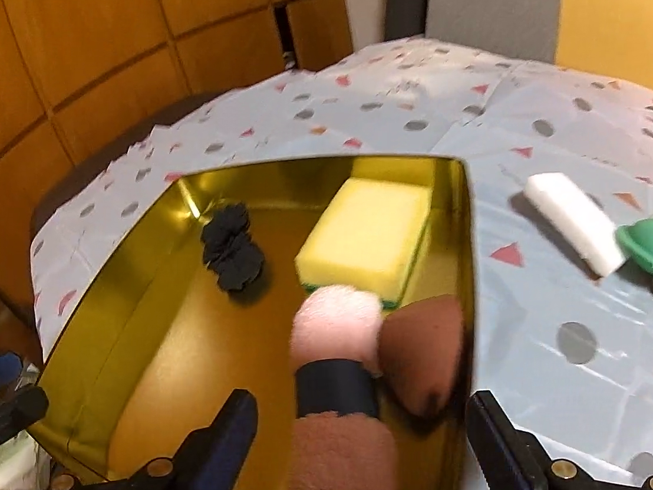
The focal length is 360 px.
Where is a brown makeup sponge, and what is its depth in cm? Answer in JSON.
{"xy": [422, 352], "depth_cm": 17.2}
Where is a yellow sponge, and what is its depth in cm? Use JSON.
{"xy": [363, 240], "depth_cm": 23.3}
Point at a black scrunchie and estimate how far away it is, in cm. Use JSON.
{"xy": [234, 255], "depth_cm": 26.0}
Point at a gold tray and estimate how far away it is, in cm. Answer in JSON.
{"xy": [128, 299], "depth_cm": 27.0}
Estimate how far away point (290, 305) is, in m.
0.26
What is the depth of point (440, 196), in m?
0.28
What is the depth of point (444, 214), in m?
0.28
